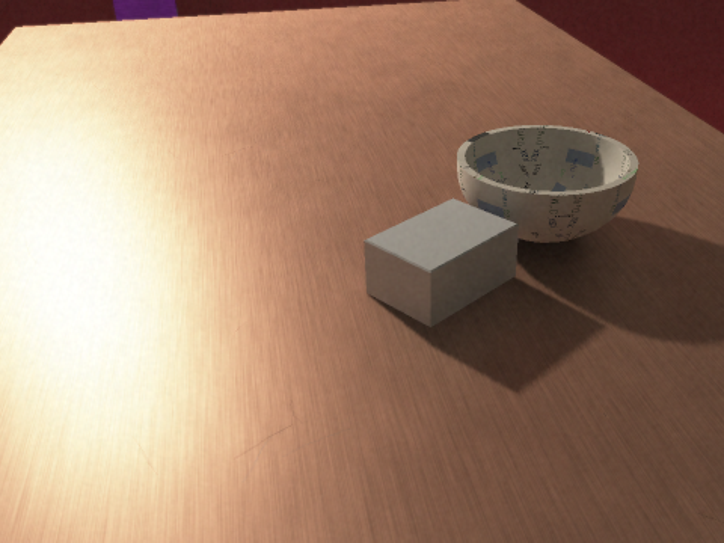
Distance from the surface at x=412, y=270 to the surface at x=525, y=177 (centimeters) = 15
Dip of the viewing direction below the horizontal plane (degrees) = 31
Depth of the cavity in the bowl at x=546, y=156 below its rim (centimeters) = 4
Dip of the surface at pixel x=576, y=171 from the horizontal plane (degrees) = 59
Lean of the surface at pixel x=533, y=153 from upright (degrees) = 17
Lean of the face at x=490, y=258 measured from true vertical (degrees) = 0
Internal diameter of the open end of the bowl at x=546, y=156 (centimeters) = 9
